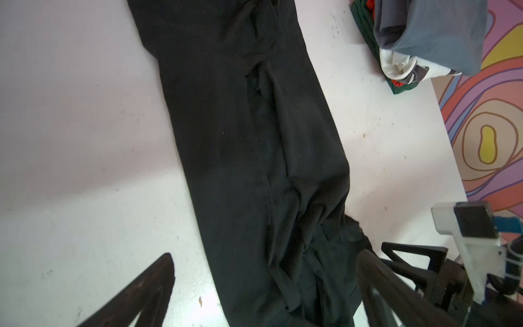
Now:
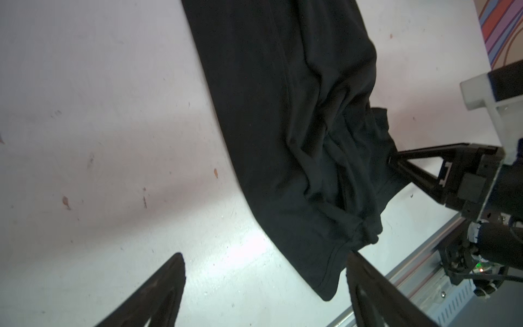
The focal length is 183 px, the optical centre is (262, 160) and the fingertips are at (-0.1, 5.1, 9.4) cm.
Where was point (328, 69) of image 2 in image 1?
[307, 185]
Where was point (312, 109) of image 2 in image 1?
[292, 224]
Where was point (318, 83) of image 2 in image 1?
[298, 198]
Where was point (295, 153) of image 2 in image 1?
[275, 277]
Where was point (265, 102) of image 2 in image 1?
[248, 225]
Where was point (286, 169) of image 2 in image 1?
[267, 290]
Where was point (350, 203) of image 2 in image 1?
[327, 313]
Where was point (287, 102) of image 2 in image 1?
[269, 224]
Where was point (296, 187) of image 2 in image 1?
[276, 310]
